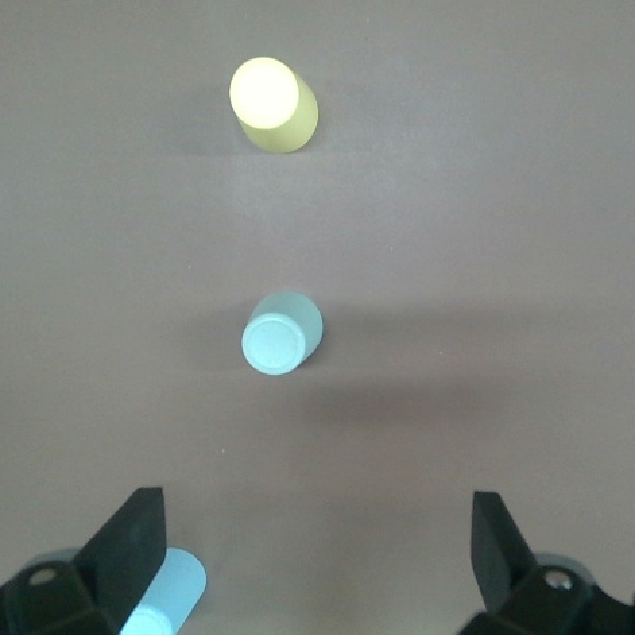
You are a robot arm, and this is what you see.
How far to the left or right of where the gripper is pointing is the light blue cup near <281, 337>?
1. right: 5.4 cm
2. left: 5.4 cm
Answer:
2
how much further does the gripper need to advance to be level with the light blue cup near <281, 337>
1. 134.9 cm
2. 63.4 cm
3. 29.8 cm
4. 14.0 cm
Answer:
3
Give the vertical distance between the gripper's pointing direction and the light blue cup near <281, 337> in the hand-mounted camera view. Measure in centimetres.
Answer:
Up: 0.4 cm
